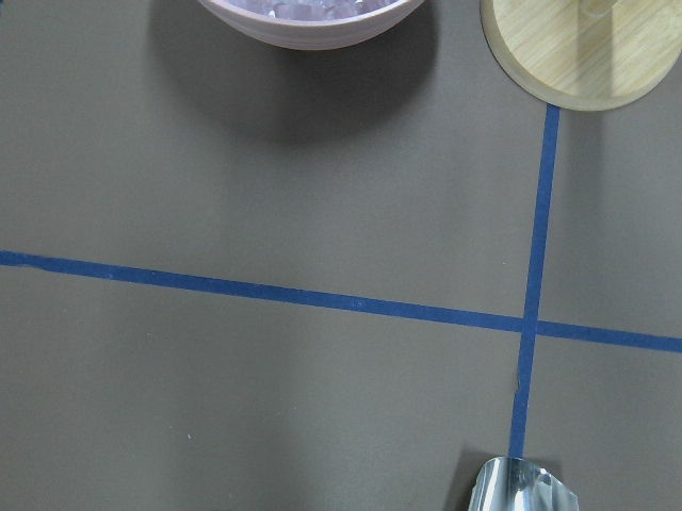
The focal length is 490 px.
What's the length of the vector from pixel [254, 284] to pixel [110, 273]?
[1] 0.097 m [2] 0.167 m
[1]
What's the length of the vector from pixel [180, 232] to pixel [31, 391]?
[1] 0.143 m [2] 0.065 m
[1]
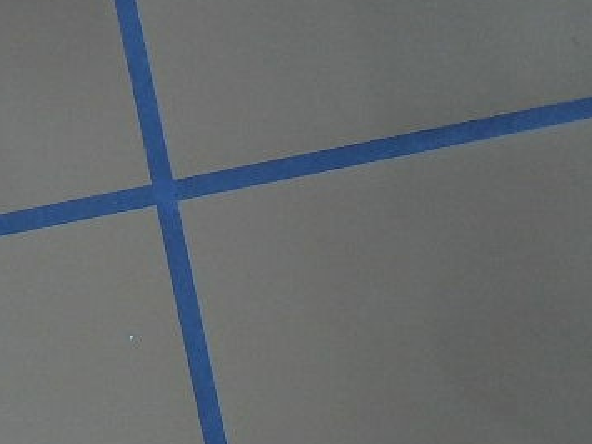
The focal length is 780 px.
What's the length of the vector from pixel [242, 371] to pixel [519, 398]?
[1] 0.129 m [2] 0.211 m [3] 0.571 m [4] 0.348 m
[1]
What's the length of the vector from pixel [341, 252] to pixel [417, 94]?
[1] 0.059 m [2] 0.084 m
[2]
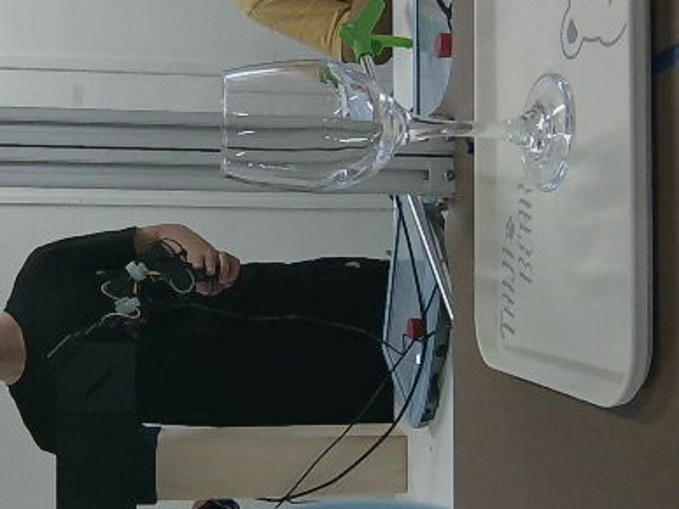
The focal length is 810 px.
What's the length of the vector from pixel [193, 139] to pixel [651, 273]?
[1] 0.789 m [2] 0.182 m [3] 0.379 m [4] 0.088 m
[3]
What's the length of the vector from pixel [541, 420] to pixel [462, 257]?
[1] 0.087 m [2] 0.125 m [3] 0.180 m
[3]
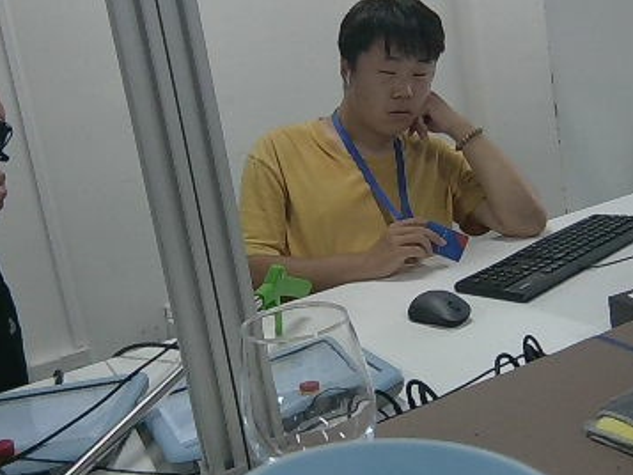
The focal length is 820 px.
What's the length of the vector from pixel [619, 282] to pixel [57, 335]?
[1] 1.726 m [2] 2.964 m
[1]
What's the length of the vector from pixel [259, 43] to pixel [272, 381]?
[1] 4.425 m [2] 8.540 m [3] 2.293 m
[3]
